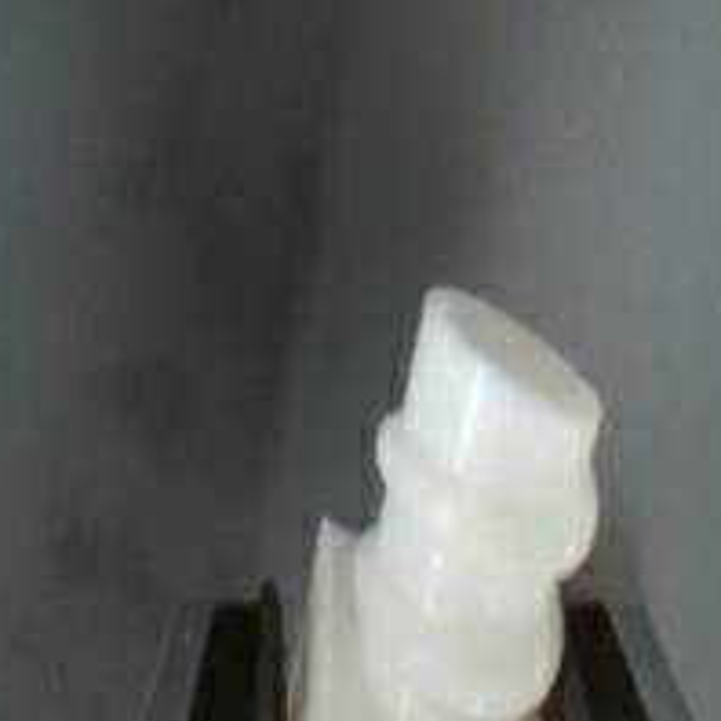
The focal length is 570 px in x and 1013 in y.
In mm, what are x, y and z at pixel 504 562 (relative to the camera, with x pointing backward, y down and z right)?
(-71, 14, 18)

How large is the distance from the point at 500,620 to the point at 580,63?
0.294ft

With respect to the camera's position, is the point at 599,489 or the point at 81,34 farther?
the point at 599,489

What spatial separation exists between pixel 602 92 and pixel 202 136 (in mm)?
93

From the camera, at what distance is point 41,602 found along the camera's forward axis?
0.485ft

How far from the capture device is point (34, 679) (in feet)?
0.497

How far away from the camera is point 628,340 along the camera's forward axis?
0.476ft

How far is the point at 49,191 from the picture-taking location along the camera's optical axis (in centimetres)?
13.0

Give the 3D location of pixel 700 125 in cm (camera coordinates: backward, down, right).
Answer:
(-13.7, -3.2, 8.2)

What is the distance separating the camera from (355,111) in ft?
0.430

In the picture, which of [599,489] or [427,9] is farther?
[599,489]

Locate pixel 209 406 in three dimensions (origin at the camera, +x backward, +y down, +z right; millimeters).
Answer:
(-141, 6, -37)

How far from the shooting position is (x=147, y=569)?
148mm

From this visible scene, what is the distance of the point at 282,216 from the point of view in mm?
134

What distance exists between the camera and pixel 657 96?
135mm

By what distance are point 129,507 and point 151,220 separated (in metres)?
0.042

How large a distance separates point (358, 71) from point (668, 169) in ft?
0.249

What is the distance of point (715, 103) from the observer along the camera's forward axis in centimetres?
13.6

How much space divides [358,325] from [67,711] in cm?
9.6
